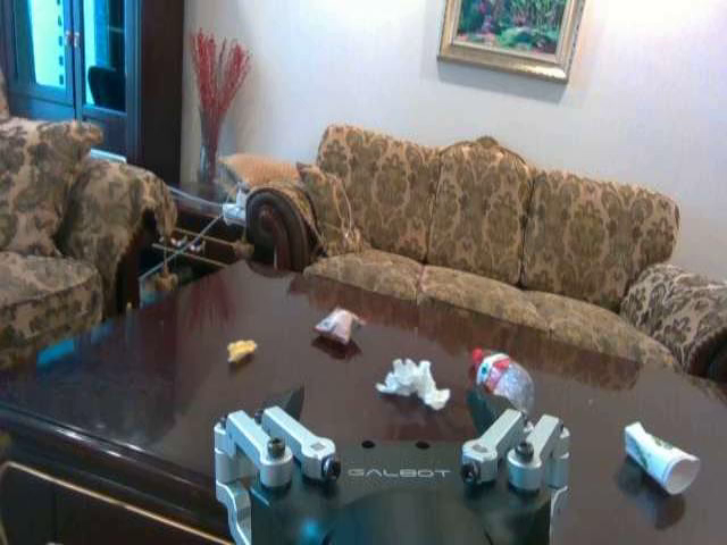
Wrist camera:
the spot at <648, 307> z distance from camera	1.80 m.
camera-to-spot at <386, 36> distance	2.40 m.
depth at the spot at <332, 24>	2.46 m.
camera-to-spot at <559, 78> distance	2.24 m.
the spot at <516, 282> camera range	2.11 m.
